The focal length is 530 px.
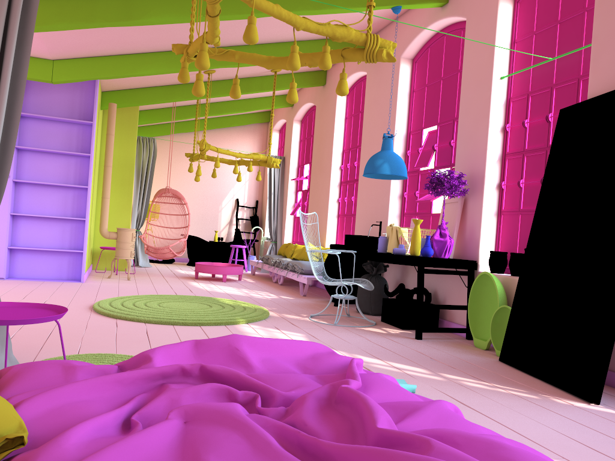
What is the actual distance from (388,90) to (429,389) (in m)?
5.24

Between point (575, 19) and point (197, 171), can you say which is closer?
point (575, 19)

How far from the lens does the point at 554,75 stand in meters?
4.98

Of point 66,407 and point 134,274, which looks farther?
point 134,274

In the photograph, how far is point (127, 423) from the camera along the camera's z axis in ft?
5.20

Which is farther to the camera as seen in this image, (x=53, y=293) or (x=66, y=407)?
(x=53, y=293)

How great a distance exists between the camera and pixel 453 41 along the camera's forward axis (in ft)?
21.7

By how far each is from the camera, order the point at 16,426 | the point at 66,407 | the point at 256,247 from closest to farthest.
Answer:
the point at 16,426 < the point at 66,407 < the point at 256,247

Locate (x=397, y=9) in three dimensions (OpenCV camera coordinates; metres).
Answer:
(1.04, -2.64, 6.19)

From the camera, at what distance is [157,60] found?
23.7ft

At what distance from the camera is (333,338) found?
5.01 meters

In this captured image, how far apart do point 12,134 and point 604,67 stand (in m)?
4.36

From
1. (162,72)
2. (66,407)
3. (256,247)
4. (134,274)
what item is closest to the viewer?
(66,407)

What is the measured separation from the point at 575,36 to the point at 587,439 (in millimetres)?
3616

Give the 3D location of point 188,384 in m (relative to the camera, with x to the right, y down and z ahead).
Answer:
(-0.41, 0.51, 1.84)

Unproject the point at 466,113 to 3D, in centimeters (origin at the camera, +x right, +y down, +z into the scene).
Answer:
(175, -136, 588)

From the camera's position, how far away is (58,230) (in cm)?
783

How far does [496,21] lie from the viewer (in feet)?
18.1

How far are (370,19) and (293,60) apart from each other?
0.75 meters

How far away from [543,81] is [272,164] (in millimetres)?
5168

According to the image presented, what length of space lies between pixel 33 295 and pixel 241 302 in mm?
2427

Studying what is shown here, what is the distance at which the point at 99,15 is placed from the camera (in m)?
5.11

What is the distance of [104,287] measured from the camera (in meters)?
7.38
